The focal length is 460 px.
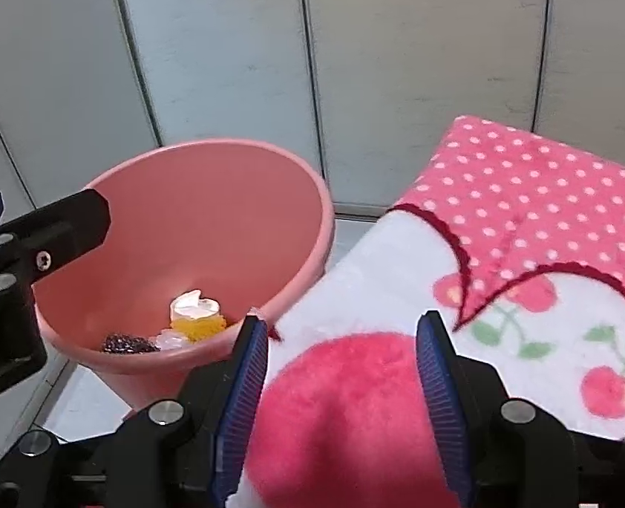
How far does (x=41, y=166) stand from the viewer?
0.655 metres

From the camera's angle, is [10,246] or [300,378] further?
[300,378]

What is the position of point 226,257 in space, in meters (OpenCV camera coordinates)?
(-0.083, 0.004, 0.437)

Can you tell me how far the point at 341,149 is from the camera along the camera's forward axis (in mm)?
861

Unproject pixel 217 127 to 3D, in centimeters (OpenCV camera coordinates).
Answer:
(-19.9, -25.8, 90.5)

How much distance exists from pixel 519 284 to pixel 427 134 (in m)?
0.600

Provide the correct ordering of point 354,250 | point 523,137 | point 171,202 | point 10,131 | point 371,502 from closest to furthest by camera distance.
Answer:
point 371,502 < point 354,250 < point 523,137 < point 171,202 < point 10,131

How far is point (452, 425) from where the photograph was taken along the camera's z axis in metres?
0.083

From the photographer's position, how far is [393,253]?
26.0 centimetres

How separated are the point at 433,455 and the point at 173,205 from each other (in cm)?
31.0

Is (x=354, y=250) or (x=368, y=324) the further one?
(x=354, y=250)

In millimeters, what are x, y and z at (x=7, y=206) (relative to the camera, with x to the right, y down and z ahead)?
(-479, -62, 596)

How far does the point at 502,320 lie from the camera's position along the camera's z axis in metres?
0.223

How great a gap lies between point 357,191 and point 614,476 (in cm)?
87.8

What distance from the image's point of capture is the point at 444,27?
637mm

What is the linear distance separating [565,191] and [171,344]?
1.149 feet

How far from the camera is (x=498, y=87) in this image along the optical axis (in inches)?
26.73

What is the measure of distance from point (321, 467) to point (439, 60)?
673 mm

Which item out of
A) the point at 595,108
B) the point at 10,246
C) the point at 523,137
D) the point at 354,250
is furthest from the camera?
the point at 595,108

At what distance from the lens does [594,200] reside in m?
0.267

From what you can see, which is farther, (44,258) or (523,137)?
(523,137)

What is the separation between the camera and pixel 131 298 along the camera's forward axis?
0.406 m

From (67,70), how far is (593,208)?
2.585 feet
